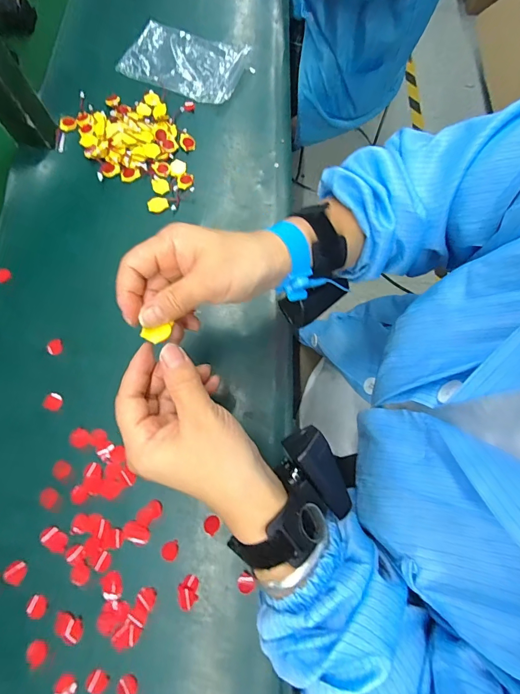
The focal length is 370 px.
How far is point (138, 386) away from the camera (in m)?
0.27

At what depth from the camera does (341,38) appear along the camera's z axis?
77.3cm

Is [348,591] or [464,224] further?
[464,224]

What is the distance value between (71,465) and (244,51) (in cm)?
59.0

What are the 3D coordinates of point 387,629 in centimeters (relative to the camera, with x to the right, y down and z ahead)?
(7.6, 16.7, 23.9)

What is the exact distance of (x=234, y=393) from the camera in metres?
0.41

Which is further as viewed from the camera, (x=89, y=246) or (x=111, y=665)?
(x=89, y=246)

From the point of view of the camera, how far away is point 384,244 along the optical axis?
0.30m

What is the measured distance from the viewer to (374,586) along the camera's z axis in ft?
0.82

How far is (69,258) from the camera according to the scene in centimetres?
43.7

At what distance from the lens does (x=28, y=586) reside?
35.8 cm

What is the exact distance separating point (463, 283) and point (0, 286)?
478mm

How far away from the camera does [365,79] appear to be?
858mm

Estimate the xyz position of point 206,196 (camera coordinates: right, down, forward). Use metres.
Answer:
(-0.068, -0.196, 0.464)

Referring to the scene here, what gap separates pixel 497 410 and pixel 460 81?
1.76 metres

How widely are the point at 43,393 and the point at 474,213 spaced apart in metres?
0.44

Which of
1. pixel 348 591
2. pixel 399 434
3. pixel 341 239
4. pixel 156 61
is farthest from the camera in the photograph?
pixel 156 61

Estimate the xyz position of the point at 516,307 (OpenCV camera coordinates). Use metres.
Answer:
(0.158, -0.025, 0.226)

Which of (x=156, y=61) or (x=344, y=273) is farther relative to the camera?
(x=156, y=61)

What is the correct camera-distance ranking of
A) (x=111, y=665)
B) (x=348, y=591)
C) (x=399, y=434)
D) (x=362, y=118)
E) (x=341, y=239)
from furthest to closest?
(x=362, y=118) → (x=111, y=665) → (x=341, y=239) → (x=399, y=434) → (x=348, y=591)

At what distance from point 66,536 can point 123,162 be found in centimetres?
42.7

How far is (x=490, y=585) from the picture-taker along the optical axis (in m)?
0.21

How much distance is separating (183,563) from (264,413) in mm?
152
